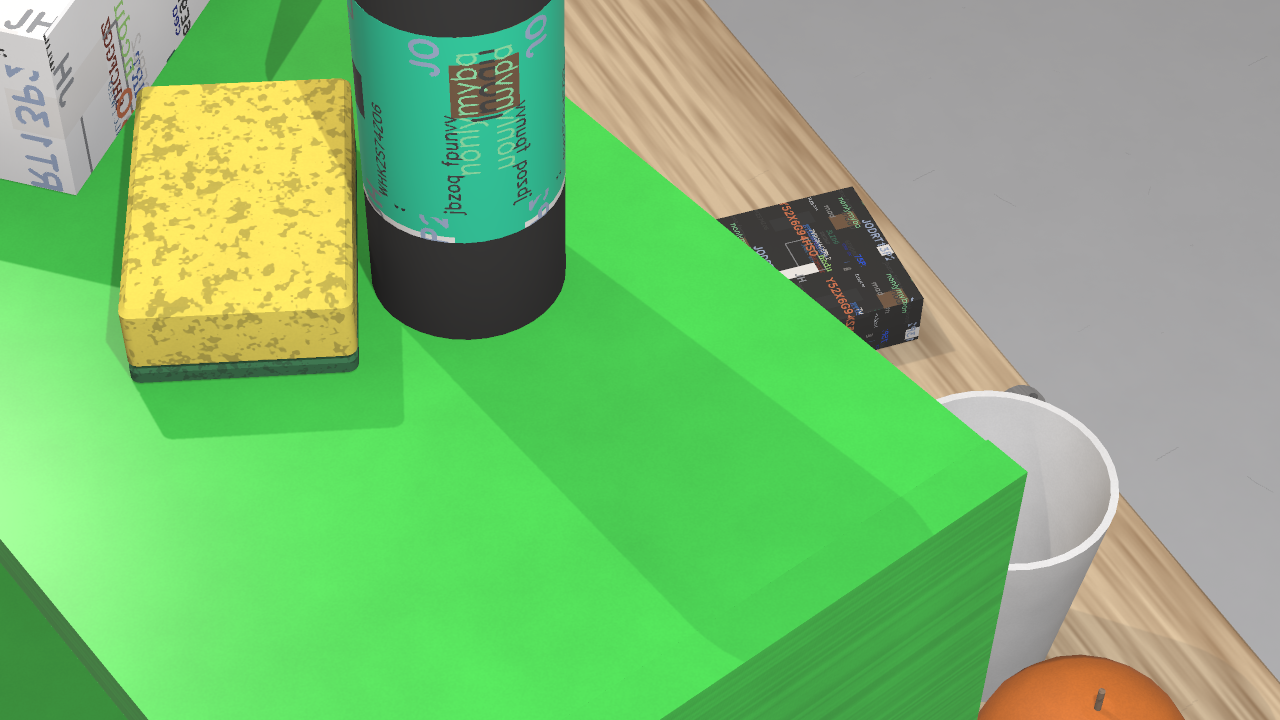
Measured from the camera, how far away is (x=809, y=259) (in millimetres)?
1072

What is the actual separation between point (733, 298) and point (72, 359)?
0.653 ft

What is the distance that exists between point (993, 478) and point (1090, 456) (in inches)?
9.07

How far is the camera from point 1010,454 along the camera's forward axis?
93.3 centimetres

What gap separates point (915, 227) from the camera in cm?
225.4

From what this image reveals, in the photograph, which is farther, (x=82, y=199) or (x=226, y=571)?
(x=82, y=199)

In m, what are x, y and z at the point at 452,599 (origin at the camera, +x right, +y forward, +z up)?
(-0.051, 0.652, -0.065)

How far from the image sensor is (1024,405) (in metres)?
0.92

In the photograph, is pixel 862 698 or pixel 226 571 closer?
pixel 226 571

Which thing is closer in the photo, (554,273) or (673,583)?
(673,583)

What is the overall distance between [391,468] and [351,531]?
25 millimetres

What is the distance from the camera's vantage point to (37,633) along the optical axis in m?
0.93

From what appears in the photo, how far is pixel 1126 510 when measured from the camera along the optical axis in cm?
100.9

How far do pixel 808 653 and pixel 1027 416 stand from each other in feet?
0.93

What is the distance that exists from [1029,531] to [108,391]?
1.313 ft

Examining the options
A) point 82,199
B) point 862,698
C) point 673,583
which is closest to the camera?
point 673,583

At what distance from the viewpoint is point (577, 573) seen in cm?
65.9

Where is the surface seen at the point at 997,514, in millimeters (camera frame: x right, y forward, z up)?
(103, 691, -44)

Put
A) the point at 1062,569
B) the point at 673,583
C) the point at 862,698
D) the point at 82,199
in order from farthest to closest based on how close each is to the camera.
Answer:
1. the point at 1062,569
2. the point at 82,199
3. the point at 862,698
4. the point at 673,583

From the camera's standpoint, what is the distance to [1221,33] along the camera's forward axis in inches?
97.03

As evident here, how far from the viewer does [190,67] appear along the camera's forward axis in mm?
806

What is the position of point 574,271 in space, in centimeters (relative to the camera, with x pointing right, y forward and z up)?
(-2.0, 74.1, 2.7)

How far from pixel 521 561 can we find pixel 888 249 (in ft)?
1.48
